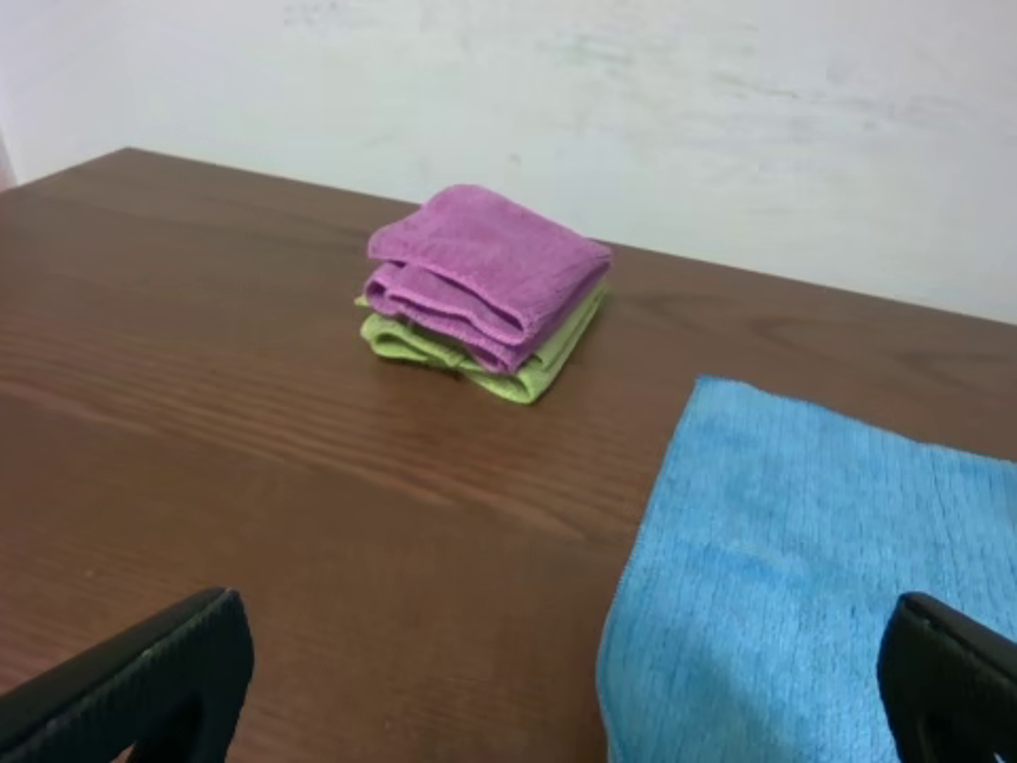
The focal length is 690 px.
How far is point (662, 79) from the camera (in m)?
0.572
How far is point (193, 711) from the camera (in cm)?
8.3
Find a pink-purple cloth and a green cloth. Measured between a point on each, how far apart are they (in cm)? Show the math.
Pink-purple cloth: at (486, 274), depth ≈ 38.2 cm
Green cloth: at (401, 342), depth ≈ 41.4 cm
Difference in the image plane ≈ 6.5 cm
Depth difference = 41.4 − 38.2 = 3.2 cm
Total distance = √(difference in the image plane² + depth difference²) = √(6.5² + 3.2²) = 7.2 cm
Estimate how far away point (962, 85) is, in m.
0.526
